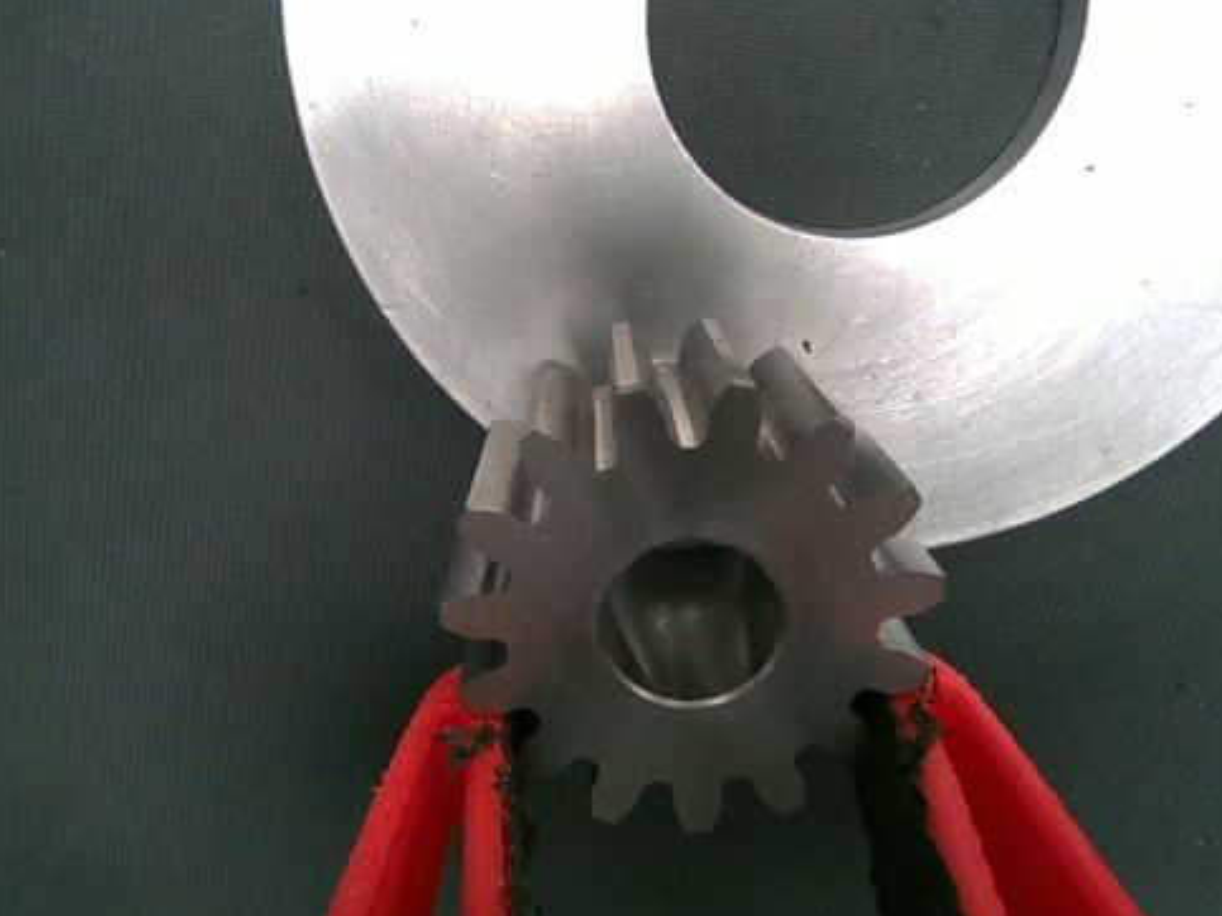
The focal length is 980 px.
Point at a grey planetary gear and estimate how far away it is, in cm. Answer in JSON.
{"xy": [684, 583], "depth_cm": 8.8}
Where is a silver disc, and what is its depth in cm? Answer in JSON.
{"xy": [1028, 342], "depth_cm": 12.2}
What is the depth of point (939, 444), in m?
0.126
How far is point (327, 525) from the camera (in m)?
0.138
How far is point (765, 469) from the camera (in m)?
0.076
